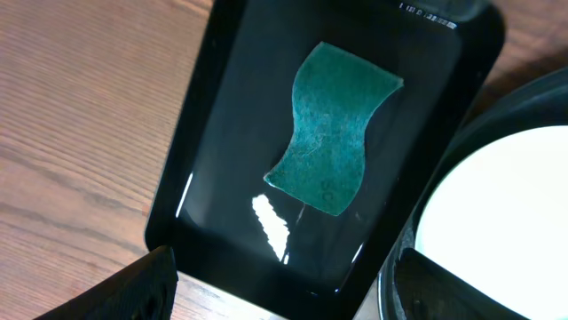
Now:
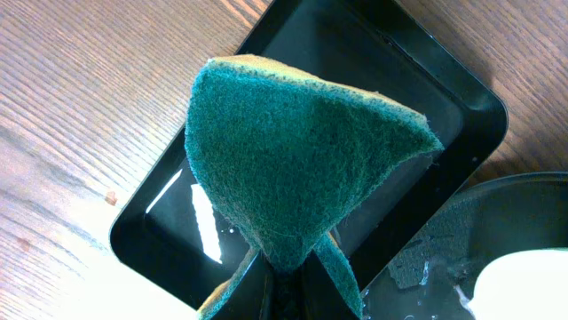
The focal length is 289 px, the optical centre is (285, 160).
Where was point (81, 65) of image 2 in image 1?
[92, 102]
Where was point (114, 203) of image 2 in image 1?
hidden
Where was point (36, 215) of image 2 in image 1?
[95, 240]
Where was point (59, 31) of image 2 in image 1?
[68, 79]
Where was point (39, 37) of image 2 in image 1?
[56, 89]
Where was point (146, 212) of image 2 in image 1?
[176, 215]
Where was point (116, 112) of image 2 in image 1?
[129, 134]
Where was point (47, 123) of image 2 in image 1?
[81, 159]
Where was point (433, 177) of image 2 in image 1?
[443, 109]
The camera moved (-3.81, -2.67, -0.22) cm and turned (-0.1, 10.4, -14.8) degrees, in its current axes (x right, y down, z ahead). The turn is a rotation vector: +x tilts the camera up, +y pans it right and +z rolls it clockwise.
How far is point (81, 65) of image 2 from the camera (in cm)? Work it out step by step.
In image 1: (92, 102)
Lens distortion: small
With the camera's turn undone = (92, 102) rotated by (0.1, -10.4, 14.8) degrees = (31, 31)
Parallax in x = 31 - 81 = -50 px
Pixels from centre = 31 - 285 = -254 px
Depth = (focal length * move right - pixels from centre * move ahead) / parallax = (289 * (-3.81) - (-254) * (-0.22)) / (-50) = (-1101.09 - 55.88) / (-50) = -1156.97 / (-50) = 23.1 cm
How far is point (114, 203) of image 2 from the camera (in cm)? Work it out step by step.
In image 1: hidden, so can't triangulate
Depth by eye: about 25.5 cm
